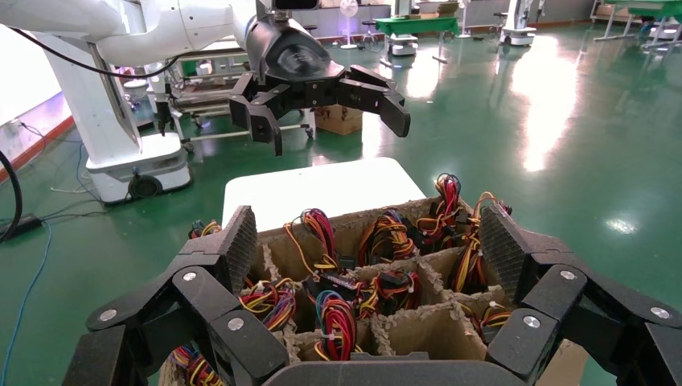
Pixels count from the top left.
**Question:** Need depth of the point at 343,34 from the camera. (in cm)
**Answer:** about 679.4 cm

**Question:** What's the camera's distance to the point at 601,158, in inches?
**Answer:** about 104.6 in

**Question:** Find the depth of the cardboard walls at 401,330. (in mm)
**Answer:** about 378 mm

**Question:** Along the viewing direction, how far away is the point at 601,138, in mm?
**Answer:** about 2929 mm

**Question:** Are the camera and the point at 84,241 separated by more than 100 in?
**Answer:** no

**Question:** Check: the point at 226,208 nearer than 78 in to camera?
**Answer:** yes

